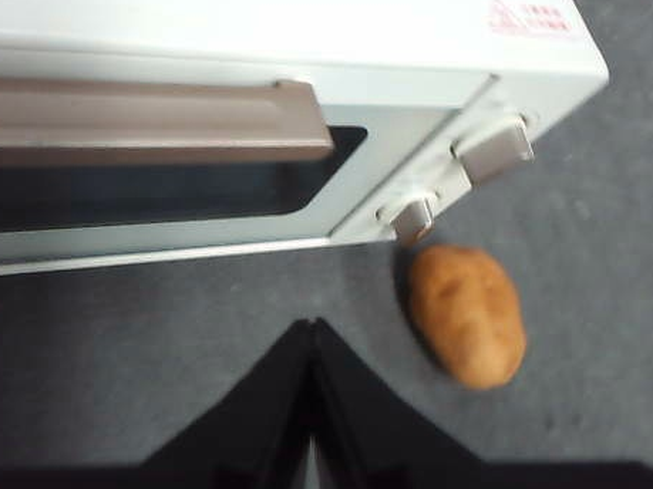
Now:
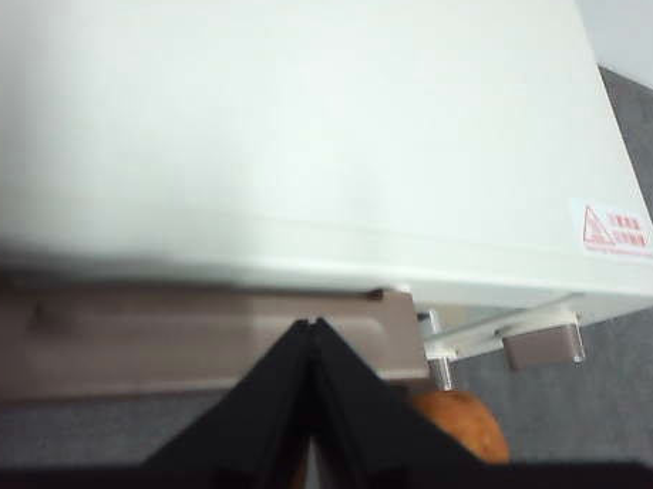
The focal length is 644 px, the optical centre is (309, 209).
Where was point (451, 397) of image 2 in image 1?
[450, 251]
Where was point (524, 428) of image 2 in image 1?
[548, 285]
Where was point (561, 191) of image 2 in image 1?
out of view
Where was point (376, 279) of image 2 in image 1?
[269, 68]
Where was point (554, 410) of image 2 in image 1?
[580, 267]
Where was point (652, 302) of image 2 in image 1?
[586, 86]
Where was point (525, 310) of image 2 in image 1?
[461, 110]
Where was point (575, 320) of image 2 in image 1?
[520, 121]
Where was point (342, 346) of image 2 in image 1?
on the gripper
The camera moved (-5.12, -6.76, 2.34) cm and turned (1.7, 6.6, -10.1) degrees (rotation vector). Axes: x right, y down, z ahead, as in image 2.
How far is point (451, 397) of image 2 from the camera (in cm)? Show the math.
Match in image 1: (450, 251)
Lens distortion: small
With the camera's turn undone = (450, 251) rotated by (-1.7, -6.6, 10.1) degrees = (363, 287)
Disparity in y = 287 - 397 = -110 px
Pixels from centre = 287 - 209 = 78 px
Depth = (focal length * move down - pixels from centre * move ahead) / disparity = (644 * (-6.76) - 78 * 2.34) / (-110) = (-4353.44 - 182.52) / (-110) = -4535.96 / (-110) = 41.2 cm
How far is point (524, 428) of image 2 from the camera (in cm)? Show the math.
Match in image 1: (548, 285)
Lens distortion: small
With the camera's turn undone = (548, 285) rotated by (-1.7, -6.6, 10.1) degrees = (450, 335)
Disparity in y = 335 - 428 = -93 px
Pixels from centre = 335 - 209 = 126 px
Depth = (focal length * move down - pixels from centre * move ahead) / disparity = (644 * (-6.76) - 126 * 2.34) / (-93) = (-4353.44 - 294.84) / (-93) = -4648.28 / (-93) = 50.0 cm
